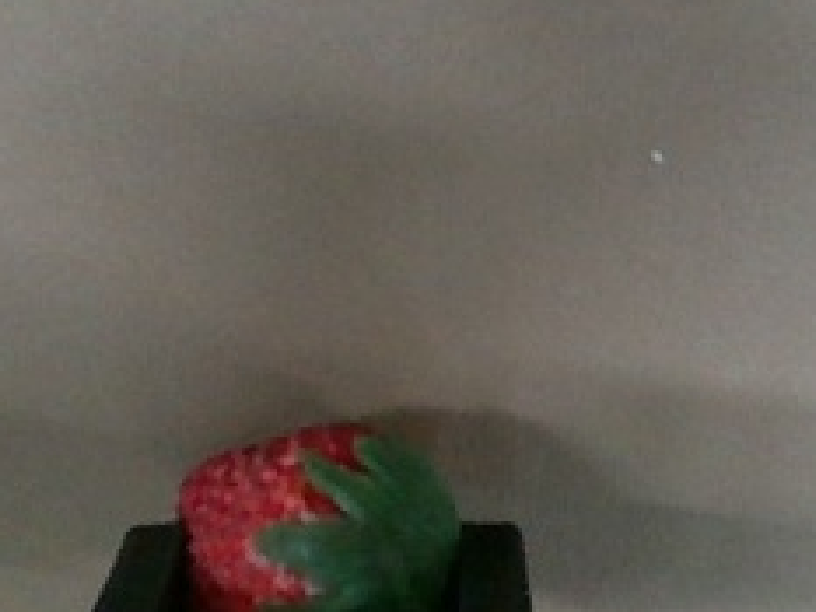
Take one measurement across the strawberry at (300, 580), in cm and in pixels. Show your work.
True size: about 2.7 cm
Opposite edges: (190, 591), (448, 566)
Apparent size = sqrt((448 - 190)^2 + (591 - 566)^2) = 259 px
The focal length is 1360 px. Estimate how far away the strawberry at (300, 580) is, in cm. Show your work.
Depth = focal length * true size / apparent size = 1360 * 2.7 / 259 = 14.2 cm
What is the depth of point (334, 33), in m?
0.141
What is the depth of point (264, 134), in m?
0.146
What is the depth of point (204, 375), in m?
0.159
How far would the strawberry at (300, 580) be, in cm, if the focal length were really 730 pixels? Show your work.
Depth = focal length * true size / apparent size = 730 * 2.7 / 259 = 7.6 cm
